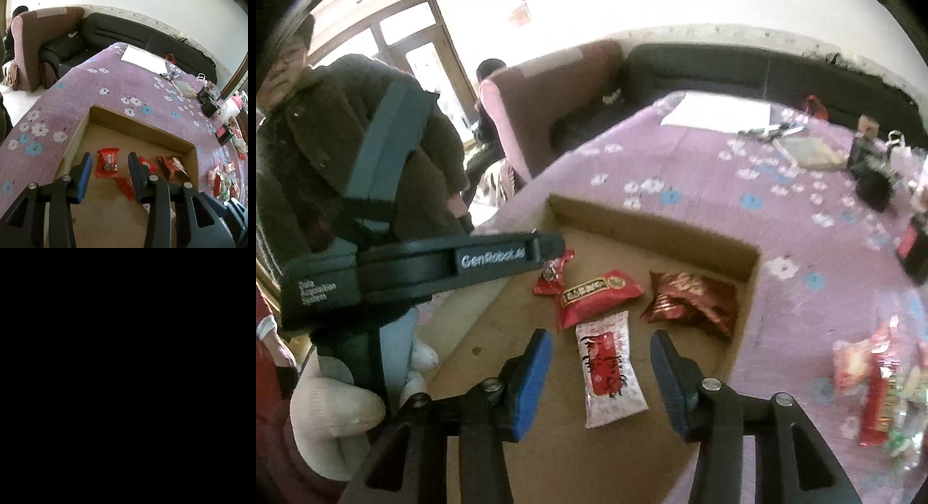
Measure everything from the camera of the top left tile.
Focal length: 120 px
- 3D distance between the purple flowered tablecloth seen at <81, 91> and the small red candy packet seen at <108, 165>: 0.147 meters
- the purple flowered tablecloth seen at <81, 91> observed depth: 0.211 meters
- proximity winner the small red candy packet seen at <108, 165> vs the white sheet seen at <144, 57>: the small red candy packet
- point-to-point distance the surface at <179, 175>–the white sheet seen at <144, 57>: 0.441 meters
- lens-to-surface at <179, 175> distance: 0.165 meters
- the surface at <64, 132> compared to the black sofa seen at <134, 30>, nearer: the surface at <64, 132>
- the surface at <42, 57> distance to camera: 0.783 meters
